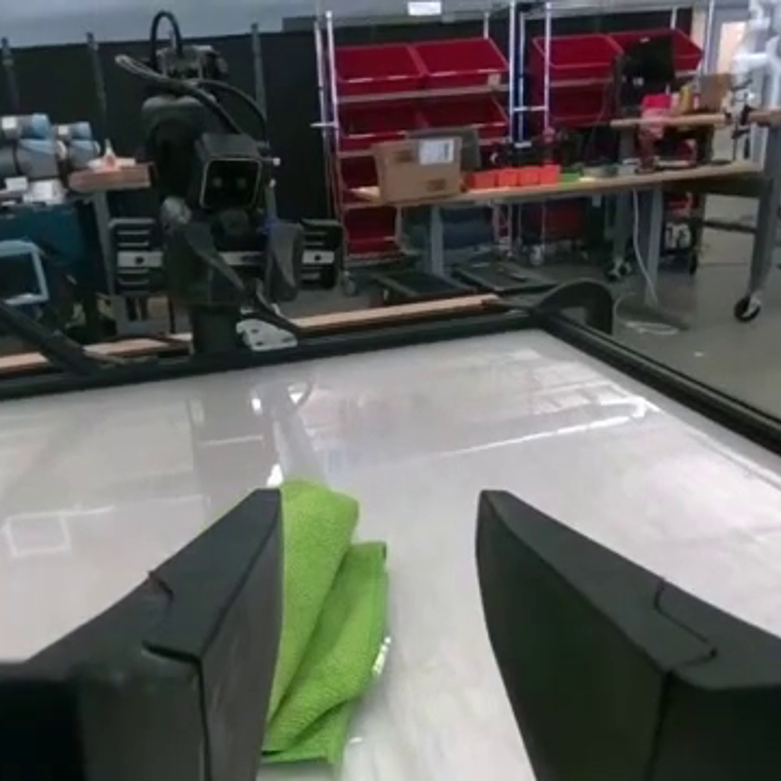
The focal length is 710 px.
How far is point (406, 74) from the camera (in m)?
3.613
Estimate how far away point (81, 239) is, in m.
2.410
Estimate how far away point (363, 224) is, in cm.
366.7
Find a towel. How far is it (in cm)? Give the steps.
Position in the image: (306, 730)
Edges: (308, 645), (375, 672)
Size in pixels = sqrt((375 - 308)**2 + (672 - 645)**2) = 72 px
Real size ~ 3.3 cm
Depth = focal length * real size / size in pixels = 710 * 3.3 / 72 = 32.5 cm
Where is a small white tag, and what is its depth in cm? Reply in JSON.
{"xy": [437, 150], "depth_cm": 267.4}
